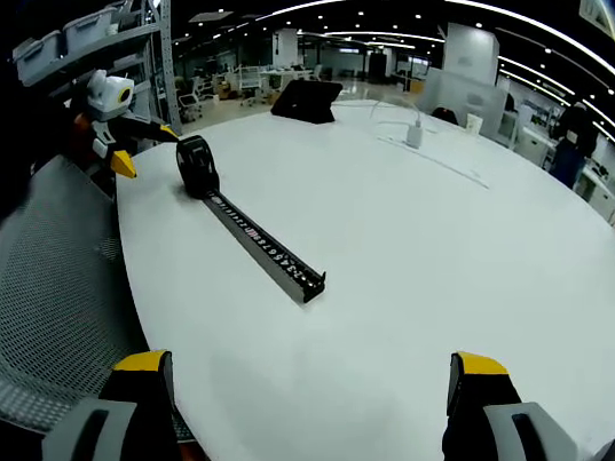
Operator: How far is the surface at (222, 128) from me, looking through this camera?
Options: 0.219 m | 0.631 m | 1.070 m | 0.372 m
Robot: 0.631 m
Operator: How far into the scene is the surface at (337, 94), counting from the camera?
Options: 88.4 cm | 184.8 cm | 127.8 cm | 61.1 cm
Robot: 61.1 cm
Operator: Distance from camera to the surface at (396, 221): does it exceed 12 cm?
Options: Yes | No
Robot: Yes
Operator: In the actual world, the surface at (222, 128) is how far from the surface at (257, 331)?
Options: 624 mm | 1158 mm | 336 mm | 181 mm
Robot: 624 mm
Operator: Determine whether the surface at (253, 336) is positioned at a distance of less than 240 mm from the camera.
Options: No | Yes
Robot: Yes
